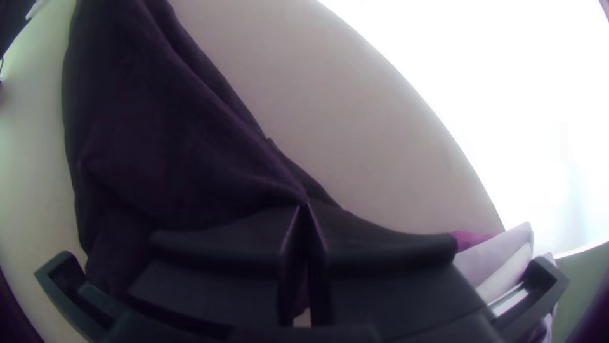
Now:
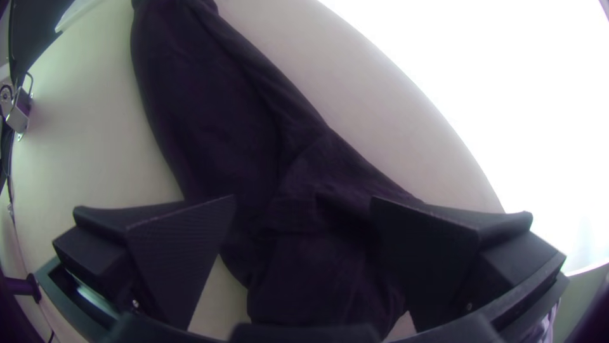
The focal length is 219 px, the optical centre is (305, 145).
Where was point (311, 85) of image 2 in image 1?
[217, 23]
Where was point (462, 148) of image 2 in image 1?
[410, 91]
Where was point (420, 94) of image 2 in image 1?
[353, 33]
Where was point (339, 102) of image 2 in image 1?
[245, 35]
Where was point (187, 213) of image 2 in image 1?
on the gripper
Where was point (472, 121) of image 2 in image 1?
[425, 68]
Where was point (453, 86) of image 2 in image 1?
[402, 32]
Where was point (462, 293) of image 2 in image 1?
on the gripper
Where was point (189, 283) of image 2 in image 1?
on the gripper
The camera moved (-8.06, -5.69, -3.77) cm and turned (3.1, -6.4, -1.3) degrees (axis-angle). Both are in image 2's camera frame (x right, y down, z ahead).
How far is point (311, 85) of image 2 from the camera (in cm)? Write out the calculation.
Same point in image 1: (217, 23)
Lens distortion: too large to triangulate
Depth ~ 26.3 cm
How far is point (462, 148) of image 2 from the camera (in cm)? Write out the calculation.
Same point in image 1: (410, 91)
Lens distortion: too large to triangulate
Depth ~ 27.5 cm
